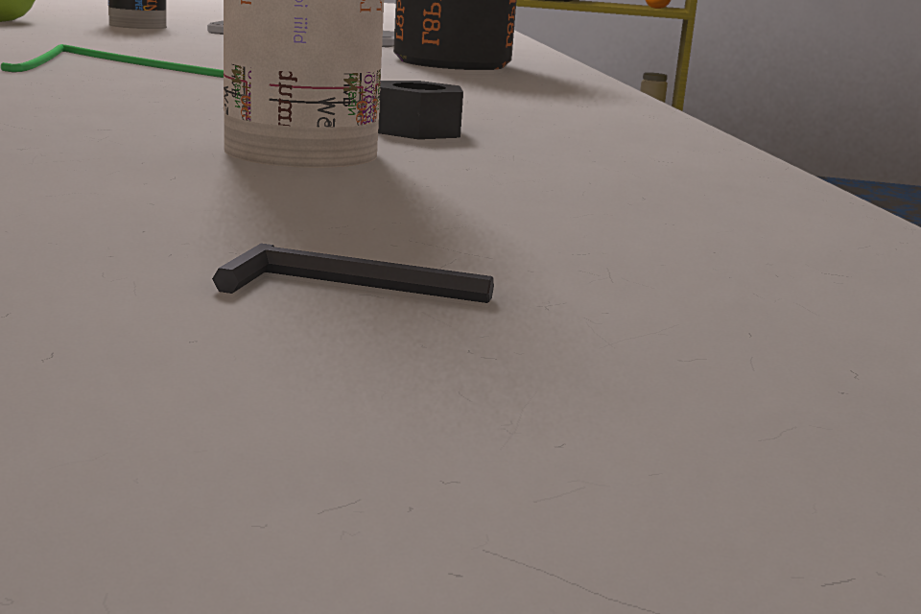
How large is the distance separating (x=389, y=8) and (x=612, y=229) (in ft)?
3.93

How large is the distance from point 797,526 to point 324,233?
6.96 inches

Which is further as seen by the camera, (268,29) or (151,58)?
(151,58)

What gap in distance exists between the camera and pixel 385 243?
0.30 meters

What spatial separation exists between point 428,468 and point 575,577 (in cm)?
3.5

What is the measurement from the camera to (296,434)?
0.583 feet

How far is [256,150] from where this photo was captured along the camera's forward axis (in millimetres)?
388

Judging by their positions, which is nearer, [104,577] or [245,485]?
[104,577]

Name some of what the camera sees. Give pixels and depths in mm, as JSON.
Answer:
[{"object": "nut", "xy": [420, 109], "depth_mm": 457}]

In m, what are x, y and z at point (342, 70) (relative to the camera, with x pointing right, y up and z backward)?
(-0.043, 0.086, -0.382)

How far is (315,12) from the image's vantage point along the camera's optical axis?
37.1 cm

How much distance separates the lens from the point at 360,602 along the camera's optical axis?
0.13 meters

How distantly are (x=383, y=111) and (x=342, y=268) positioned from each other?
22.3 centimetres

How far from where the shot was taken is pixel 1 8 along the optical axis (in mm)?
837

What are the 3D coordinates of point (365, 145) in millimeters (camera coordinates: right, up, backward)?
(-36, 61, -400)

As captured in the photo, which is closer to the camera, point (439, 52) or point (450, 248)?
point (450, 248)

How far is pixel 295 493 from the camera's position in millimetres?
159

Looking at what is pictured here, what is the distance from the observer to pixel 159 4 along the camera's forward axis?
893mm
